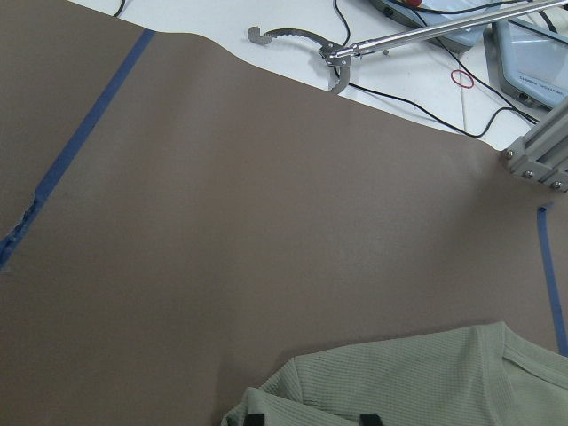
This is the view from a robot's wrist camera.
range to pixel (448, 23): 0.662 meters
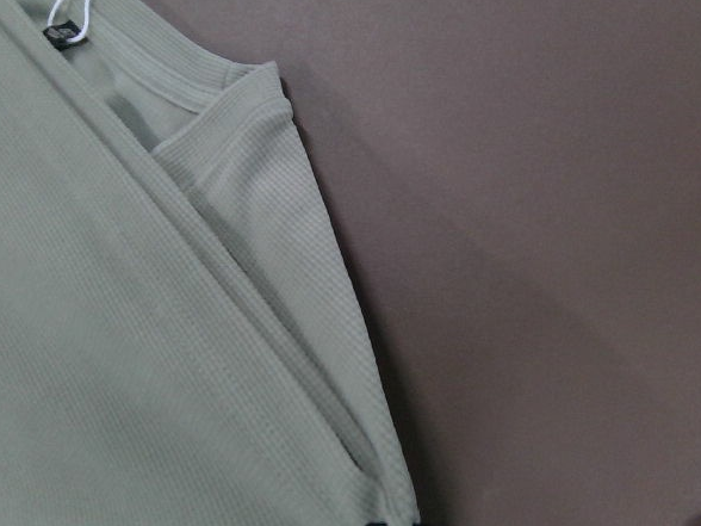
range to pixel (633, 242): 0.193 meters
